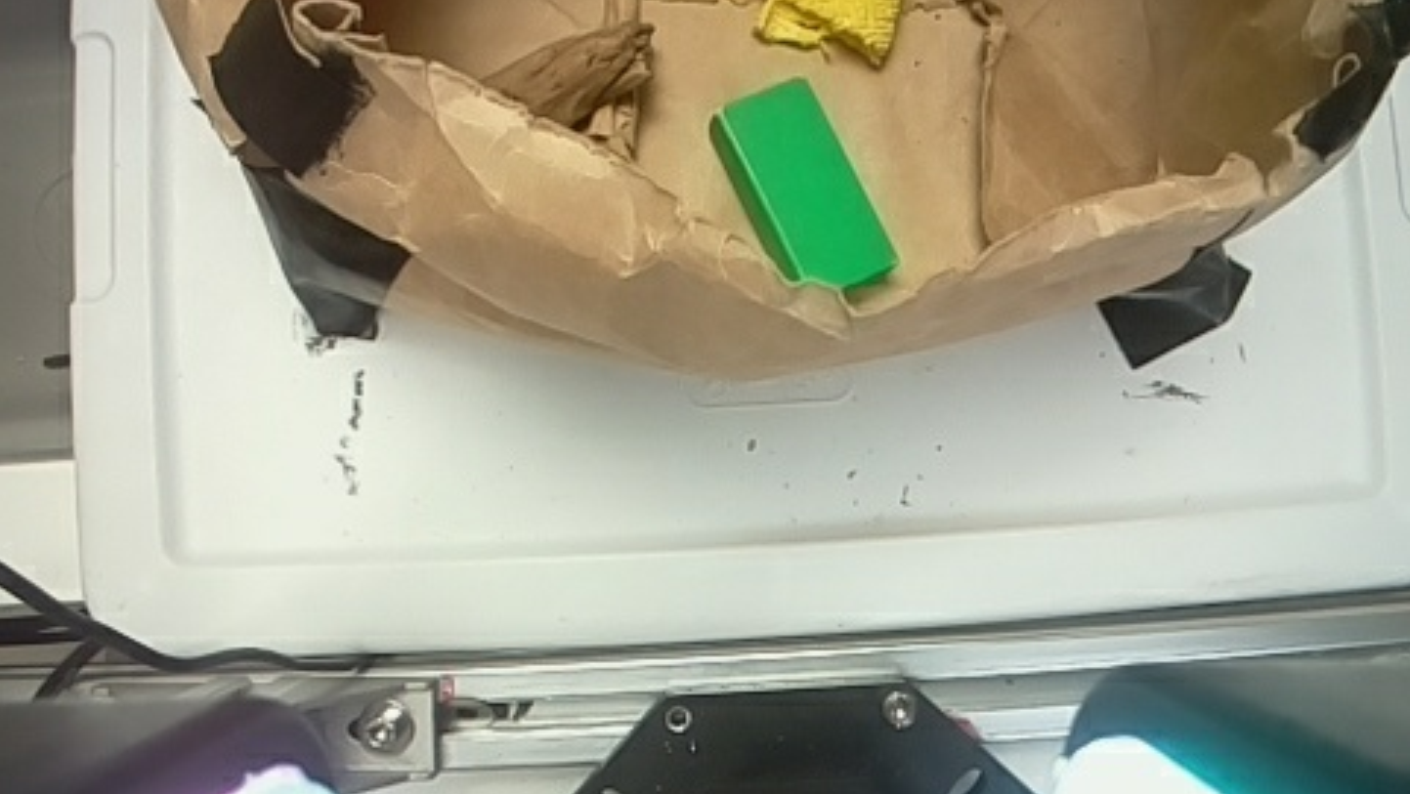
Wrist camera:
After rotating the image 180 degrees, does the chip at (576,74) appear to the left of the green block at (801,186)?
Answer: no
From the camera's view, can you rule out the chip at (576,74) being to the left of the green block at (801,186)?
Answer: no
